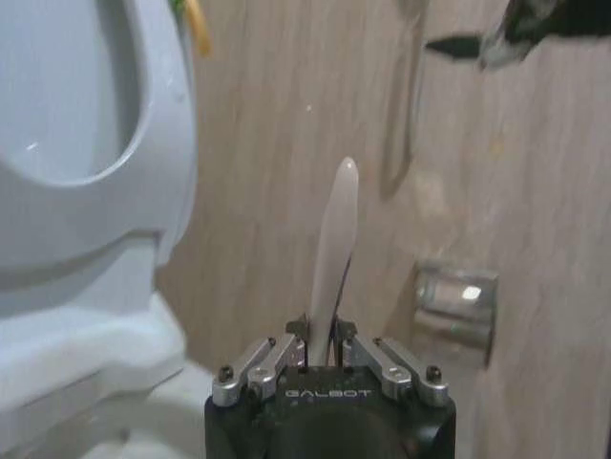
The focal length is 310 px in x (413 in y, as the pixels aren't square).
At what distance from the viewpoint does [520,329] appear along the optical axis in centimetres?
61.3

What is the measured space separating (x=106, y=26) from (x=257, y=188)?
0.42m

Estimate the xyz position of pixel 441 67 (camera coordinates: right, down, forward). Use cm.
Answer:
(27.8, -26.3, 65.9)

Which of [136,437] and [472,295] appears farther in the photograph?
[472,295]

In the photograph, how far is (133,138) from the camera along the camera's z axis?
374 mm

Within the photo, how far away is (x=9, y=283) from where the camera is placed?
0.976ft

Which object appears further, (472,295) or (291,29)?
(291,29)

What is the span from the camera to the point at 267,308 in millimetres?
770

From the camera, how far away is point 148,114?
1.260 ft

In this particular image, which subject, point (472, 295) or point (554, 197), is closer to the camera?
point (472, 295)

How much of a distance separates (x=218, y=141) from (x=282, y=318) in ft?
1.25

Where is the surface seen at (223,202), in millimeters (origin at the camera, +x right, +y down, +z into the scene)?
(-225, -58, 799)

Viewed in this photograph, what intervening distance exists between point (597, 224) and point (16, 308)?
2.896 ft

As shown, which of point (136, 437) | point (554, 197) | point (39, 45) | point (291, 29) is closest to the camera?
point (39, 45)

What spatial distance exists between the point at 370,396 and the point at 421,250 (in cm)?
58.0

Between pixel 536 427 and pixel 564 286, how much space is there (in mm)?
216

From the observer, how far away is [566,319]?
594 millimetres

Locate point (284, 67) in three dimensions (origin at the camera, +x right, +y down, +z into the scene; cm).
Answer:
(-6.7, -30.2, 75.7)

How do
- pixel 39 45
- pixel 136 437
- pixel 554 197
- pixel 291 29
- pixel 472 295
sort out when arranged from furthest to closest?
pixel 291 29 → pixel 554 197 → pixel 472 295 → pixel 136 437 → pixel 39 45

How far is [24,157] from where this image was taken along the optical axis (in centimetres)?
32.1

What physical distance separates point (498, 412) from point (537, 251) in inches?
10.04

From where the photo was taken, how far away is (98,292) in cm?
38.3

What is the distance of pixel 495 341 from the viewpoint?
0.62m
